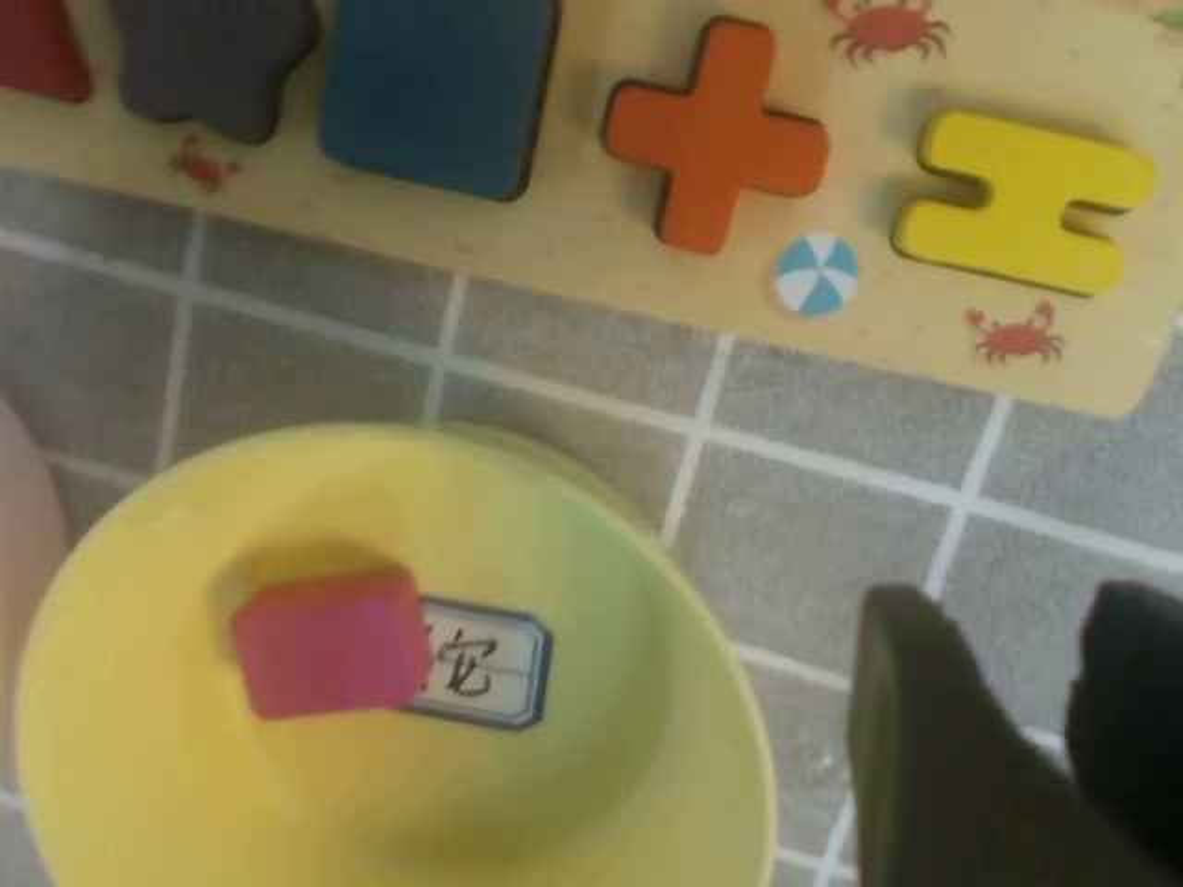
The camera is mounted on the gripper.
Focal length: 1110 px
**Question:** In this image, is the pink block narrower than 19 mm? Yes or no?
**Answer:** No

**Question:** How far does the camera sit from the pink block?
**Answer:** Approx. 206 mm

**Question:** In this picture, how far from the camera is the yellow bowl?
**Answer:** Approx. 205 mm

